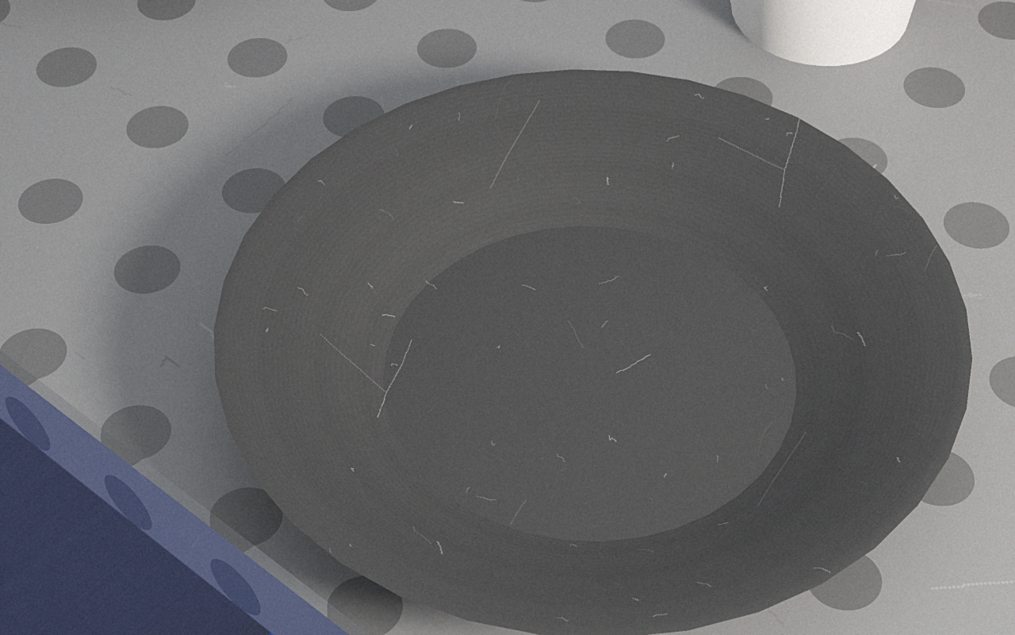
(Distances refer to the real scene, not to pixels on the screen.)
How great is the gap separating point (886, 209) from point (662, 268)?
5.4cm

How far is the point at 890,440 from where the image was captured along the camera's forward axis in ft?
1.440

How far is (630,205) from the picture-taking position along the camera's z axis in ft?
1.643

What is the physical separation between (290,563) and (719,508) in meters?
0.093

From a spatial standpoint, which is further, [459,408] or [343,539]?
[459,408]

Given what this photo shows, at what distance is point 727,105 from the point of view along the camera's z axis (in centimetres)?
50.2

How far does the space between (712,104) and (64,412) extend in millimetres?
172

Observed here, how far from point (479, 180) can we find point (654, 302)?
0.054 meters

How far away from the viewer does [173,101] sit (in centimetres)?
53.7

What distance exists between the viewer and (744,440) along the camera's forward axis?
1.493 feet

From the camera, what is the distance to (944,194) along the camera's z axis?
51.2 cm

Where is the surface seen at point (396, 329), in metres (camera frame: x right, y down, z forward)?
(-0.026, 0.003, 0.478)

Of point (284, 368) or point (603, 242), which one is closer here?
point (284, 368)

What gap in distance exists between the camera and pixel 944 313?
0.456 metres

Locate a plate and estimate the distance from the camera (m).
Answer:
[592, 353], 0.472 m

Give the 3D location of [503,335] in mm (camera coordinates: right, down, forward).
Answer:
(-1, 4, 476)

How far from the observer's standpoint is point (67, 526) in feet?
3.964

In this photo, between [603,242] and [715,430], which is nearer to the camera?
[715,430]
